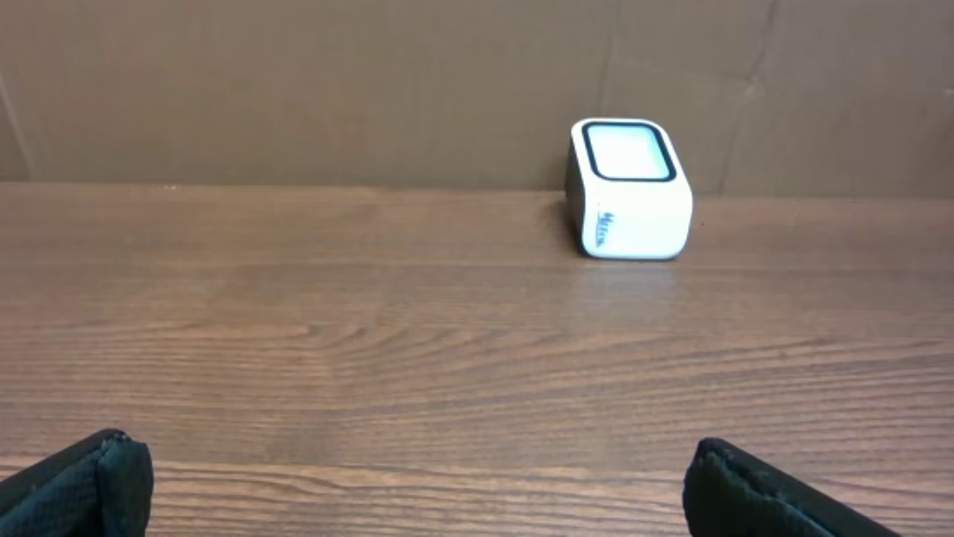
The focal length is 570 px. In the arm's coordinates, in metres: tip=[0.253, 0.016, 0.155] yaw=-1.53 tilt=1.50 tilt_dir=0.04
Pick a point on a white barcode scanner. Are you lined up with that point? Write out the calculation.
White barcode scanner: at (628, 191)
Going straight down, the gripper lands: below the picture
Error right in the picture ≈ 0.184 m
Error up in the picture ≈ 0.373 m
Picture right, in the arm's axes = (cos(yaw), sin(yaw)) = (cos(-1.53), sin(-1.53)) = (0.041, -0.999)
Picture up, in the arm's axes = (-sin(yaw), cos(yaw)) = (0.999, 0.041)
Move = error right × picture right + error up × picture up = 0.184 × (0.041, -0.999) + 0.373 × (0.999, 0.041) = (0.380, -0.169) m
New position = tip + move = (0.253, 0.016) + (0.380, -0.169) = (0.633, -0.153) m
Distance to move = √(0.380² + (-0.169)²) = 0.416 m
Lined up (within 0.02 m)? 0.416 ≥ 0.02, so no
